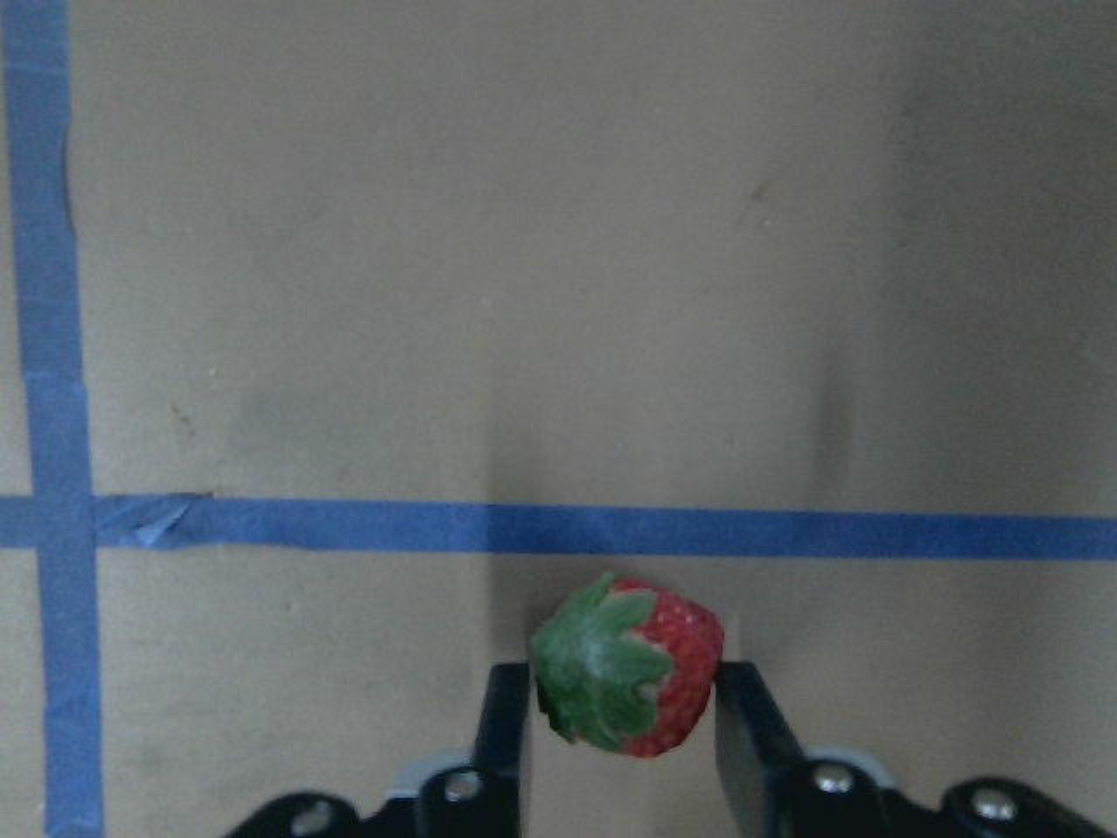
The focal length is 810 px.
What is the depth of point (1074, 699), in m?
0.183
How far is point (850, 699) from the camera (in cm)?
17.6
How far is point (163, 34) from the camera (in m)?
0.132
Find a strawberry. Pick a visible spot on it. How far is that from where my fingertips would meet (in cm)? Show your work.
Where the fingertips would meet: pixel (622, 713), depth ≈ 16.0 cm
Strawberry: pixel (625, 659), depth ≈ 13.4 cm
Forward = object depth - fingertip depth = 13.4 - 16.0 = -2.6 cm
Right of the fingertips ≈ -0.1 cm
Down from the fingertips ≈ -1.9 cm
Straight-line distance = sqrt(forward^2 + right^2 + down^2) = sqrt((-2.6)^2 + (-0.1)^2 + (-1.9)^2) = 3.2 cm
